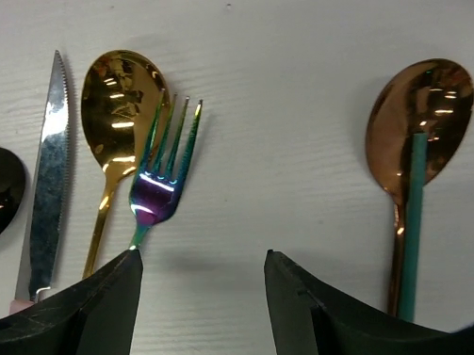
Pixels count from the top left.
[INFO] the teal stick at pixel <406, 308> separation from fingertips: 94 mm
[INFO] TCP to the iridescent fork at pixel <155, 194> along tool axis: 34 mm
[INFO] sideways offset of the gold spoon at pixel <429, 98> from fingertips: 85 mm to the right
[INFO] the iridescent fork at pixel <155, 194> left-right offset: 21 mm to the left
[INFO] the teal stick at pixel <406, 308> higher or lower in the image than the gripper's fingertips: lower
